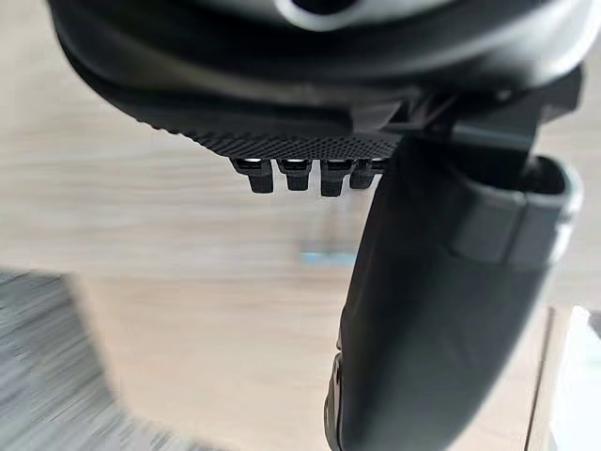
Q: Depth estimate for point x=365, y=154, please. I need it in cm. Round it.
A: 7 centimeters.
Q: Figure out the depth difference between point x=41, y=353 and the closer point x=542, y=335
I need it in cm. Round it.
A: 29 centimeters.
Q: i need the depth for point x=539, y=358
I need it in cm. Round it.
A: 29 centimeters.
